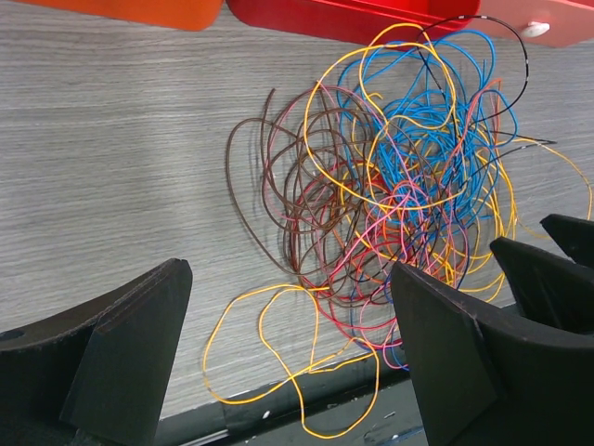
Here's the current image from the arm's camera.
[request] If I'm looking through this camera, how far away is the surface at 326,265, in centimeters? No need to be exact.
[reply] Looks like 29 centimeters.
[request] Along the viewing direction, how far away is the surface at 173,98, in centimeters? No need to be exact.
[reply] Roughly 25 centimeters from the viewpoint.
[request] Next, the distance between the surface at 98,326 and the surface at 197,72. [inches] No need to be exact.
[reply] The distance is about 9 inches.
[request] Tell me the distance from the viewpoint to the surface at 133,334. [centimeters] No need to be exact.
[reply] Somewhere near 10 centimeters.
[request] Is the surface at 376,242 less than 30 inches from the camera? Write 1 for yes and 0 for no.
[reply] 1
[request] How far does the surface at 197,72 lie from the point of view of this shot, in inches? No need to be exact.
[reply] 10 inches.
